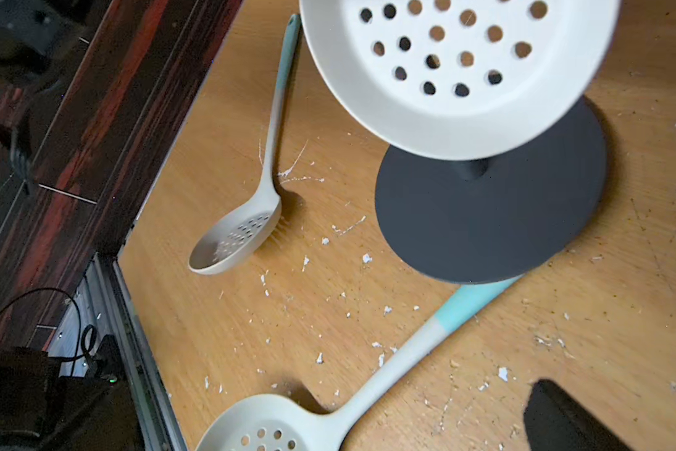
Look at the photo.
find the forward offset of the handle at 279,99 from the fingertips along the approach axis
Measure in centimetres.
About 39.2 centimetres.

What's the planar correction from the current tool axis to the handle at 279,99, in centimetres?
Left: 4.6 centimetres and down: 5.6 centimetres.

